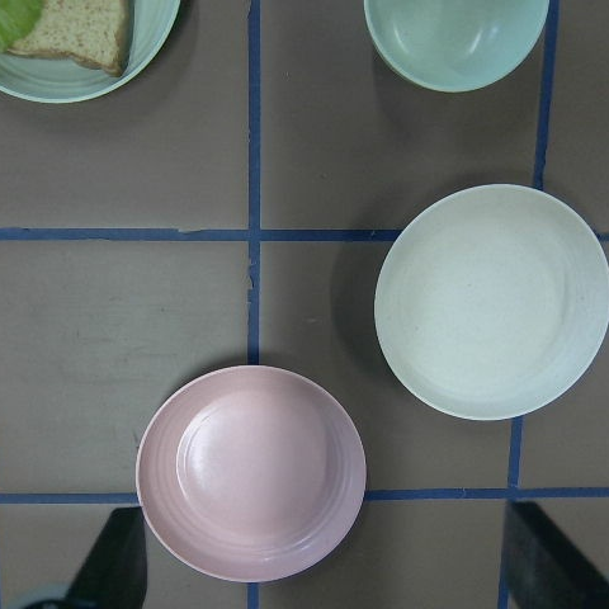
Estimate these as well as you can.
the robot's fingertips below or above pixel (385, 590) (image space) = above
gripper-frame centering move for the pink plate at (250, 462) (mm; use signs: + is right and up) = -38, -127
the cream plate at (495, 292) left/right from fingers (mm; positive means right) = 177
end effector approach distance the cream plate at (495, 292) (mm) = 360
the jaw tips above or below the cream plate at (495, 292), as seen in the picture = below
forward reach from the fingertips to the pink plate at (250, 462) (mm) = 365
